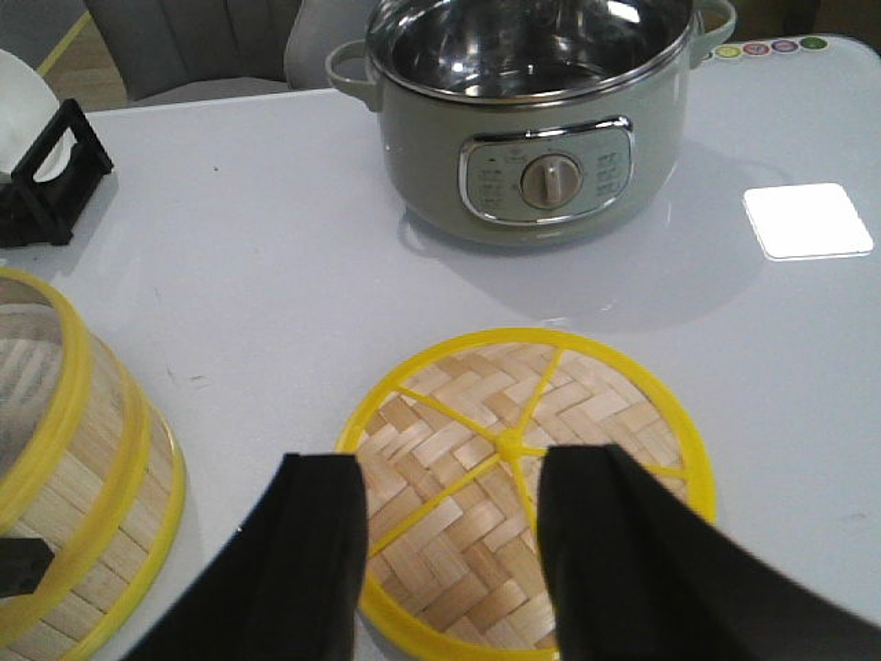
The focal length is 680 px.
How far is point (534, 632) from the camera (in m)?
0.334
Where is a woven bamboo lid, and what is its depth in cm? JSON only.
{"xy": [450, 434], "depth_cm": 40.0}
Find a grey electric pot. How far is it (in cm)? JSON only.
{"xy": [530, 113], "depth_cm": 43.9}
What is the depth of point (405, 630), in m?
0.345
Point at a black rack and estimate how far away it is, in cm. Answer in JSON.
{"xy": [41, 212], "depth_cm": 58.9}
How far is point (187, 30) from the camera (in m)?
1.373
